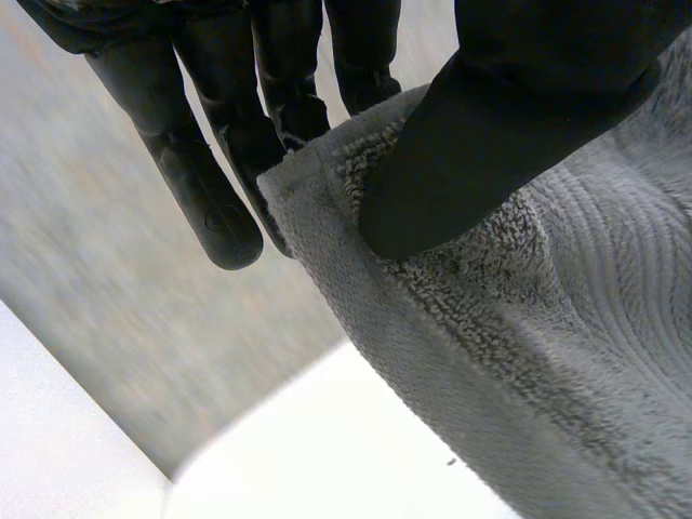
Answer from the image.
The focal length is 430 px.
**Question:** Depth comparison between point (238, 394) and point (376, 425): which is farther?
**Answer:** The more distant is point (238, 394).

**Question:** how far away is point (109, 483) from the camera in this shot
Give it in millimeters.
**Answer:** Approximately 506 mm.

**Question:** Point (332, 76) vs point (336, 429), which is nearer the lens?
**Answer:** Point (336, 429), I think.

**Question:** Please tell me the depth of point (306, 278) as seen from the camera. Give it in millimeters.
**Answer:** 678 mm, roughly.

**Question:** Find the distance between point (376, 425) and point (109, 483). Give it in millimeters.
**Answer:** Approximately 331 mm.

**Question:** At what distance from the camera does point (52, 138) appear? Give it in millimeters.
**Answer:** Close to 549 mm.

